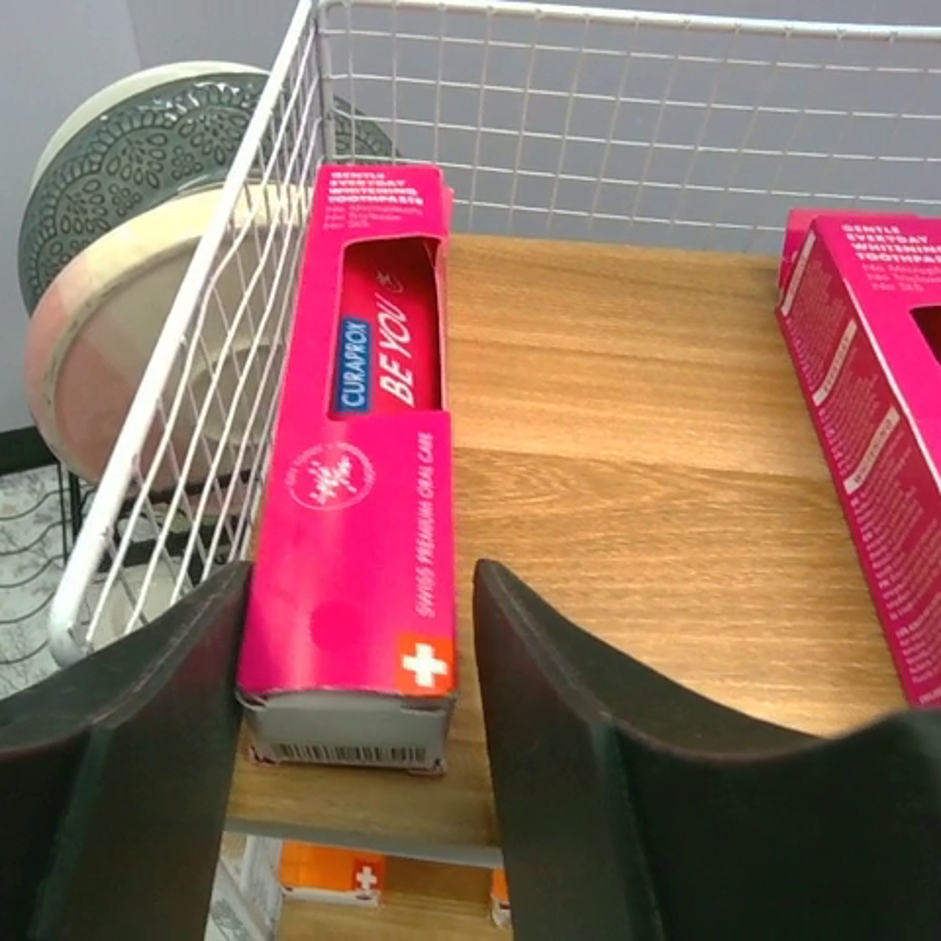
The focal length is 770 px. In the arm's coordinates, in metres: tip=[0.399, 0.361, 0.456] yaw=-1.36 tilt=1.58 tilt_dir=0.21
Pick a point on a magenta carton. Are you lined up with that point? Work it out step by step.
Magenta carton: pixel (885, 298)
Where the gripper would land if lowered vertically: (362, 578)
Error right in the image: about 0.125 m
Error up in the image: about 0.069 m
Image right, in the arm's axes = (cos(yaw), sin(yaw)) = (cos(-1.36), sin(-1.36)) = (0.209, -0.978)
Image up, in the arm's axes = (-sin(yaw), cos(yaw)) = (0.978, 0.209)
Move = error right * image right + error up * image up = 0.125 * (0.209, -0.978) + 0.069 * (0.978, 0.209) = (0.094, -0.108) m
New position = tip + move = (0.399, 0.361) + (0.094, -0.108) = (0.493, 0.253) m
Length of the move = sqrt(0.094^2 + (-0.108)^2) = 0.143 m
Lined up (within 0.02 m)? 0.143 >= 0.02, so no
